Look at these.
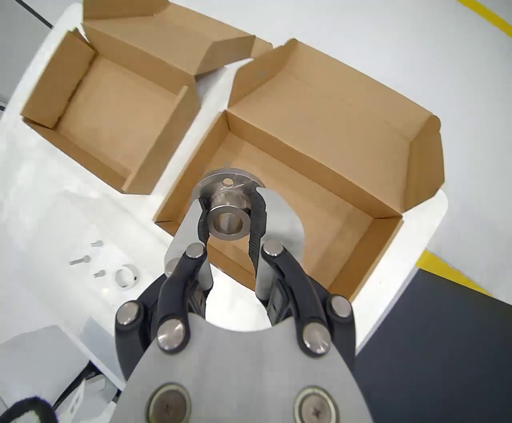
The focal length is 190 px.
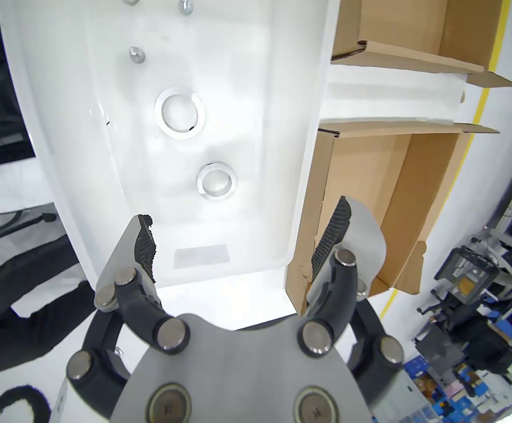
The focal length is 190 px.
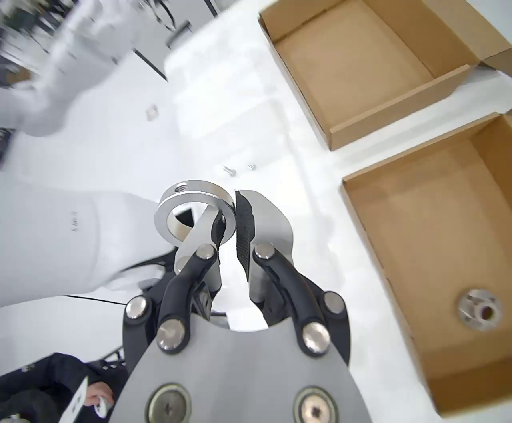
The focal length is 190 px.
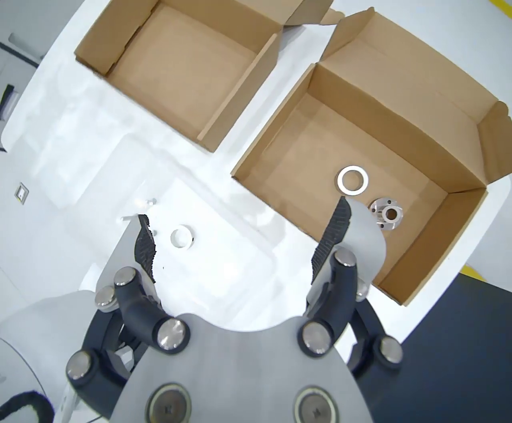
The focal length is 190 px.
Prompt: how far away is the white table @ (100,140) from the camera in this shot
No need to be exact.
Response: Its depth is about 0.39 meters.

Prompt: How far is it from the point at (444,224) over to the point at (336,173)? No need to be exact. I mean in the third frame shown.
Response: They're about 0.17 meters apart.

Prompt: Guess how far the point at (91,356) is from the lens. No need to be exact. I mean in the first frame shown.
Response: The point at (91,356) sits about 0.30 meters away.

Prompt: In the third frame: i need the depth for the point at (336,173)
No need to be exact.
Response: Close to 0.33 meters.

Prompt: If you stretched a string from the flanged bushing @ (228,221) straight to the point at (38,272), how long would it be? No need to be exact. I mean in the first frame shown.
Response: About 0.58 meters.

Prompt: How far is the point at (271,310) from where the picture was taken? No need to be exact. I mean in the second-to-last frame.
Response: About 0.08 meters from the camera.

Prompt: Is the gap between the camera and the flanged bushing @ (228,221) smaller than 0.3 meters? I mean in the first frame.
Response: yes

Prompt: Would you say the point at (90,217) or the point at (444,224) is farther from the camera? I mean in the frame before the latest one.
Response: The point at (90,217) is the farther one.

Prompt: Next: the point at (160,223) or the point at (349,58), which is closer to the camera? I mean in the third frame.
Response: The point at (160,223) is the nearer one.

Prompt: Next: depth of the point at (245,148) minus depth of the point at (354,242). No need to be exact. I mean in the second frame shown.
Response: About 0.15 meters further away.

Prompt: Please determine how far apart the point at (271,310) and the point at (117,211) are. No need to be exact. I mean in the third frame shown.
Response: Straight line: 0.43 meters.

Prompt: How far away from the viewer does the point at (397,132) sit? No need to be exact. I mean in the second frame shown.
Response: Roughly 0.20 meters.

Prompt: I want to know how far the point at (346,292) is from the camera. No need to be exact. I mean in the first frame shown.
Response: Around 0.29 meters.

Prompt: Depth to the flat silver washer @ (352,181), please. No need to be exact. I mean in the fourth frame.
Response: About 0.33 meters from the camera.

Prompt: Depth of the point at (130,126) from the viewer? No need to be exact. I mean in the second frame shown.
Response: Its depth is about 0.20 meters.

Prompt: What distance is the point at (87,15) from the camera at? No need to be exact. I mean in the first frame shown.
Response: The camera is 0.35 meters from the point at (87,15).

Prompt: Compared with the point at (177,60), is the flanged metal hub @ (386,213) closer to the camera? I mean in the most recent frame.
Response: yes

